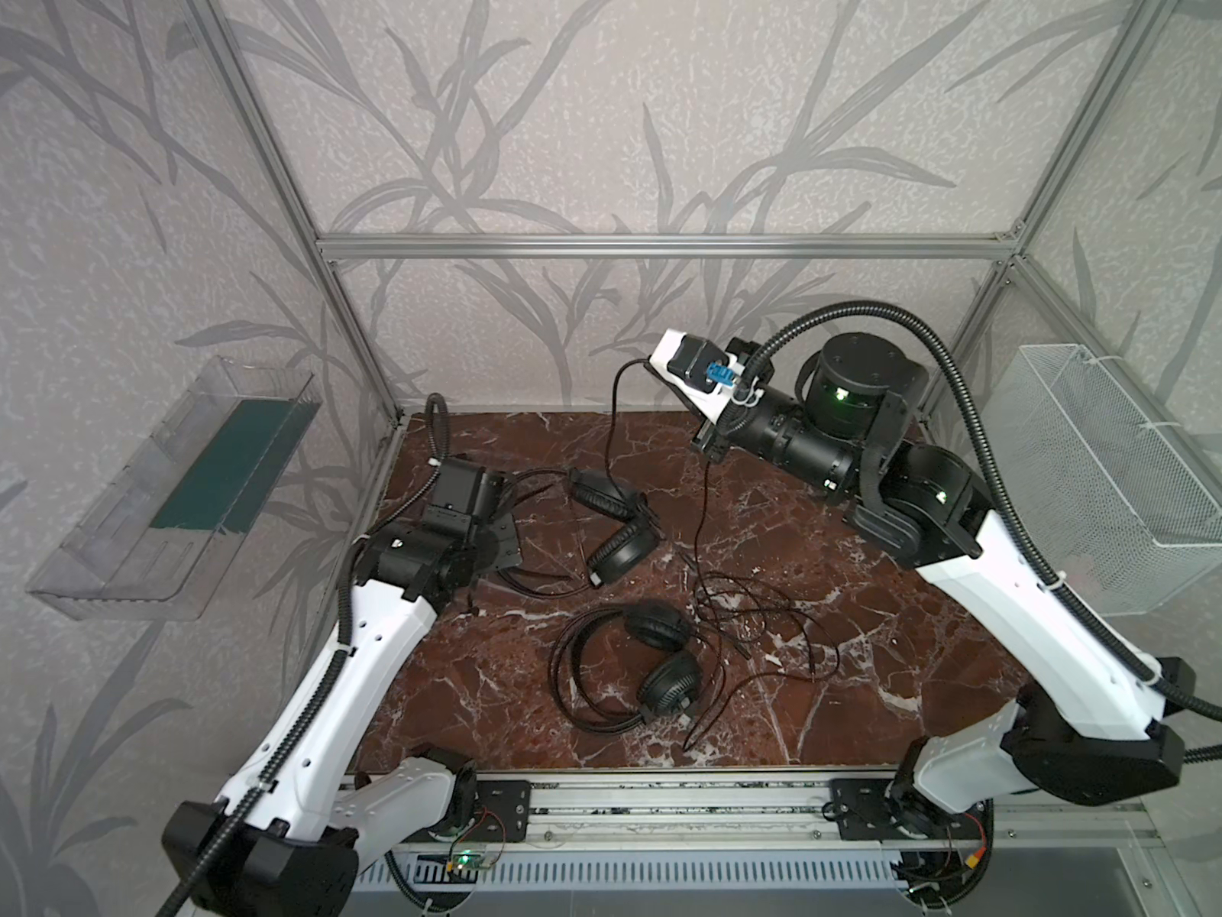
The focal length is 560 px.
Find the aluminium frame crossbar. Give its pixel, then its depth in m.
(334, 249), 0.956 m
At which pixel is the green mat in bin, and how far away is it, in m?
(245, 471), 0.655 m
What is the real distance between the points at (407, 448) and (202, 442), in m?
0.445
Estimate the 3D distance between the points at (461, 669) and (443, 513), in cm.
43.6
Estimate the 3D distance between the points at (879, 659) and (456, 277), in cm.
97.3
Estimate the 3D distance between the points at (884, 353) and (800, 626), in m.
0.650
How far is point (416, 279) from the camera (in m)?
1.033
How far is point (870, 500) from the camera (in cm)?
39.7
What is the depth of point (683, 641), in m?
0.843
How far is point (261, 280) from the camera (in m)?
0.857
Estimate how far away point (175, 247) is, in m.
0.696
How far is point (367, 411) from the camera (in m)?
1.193
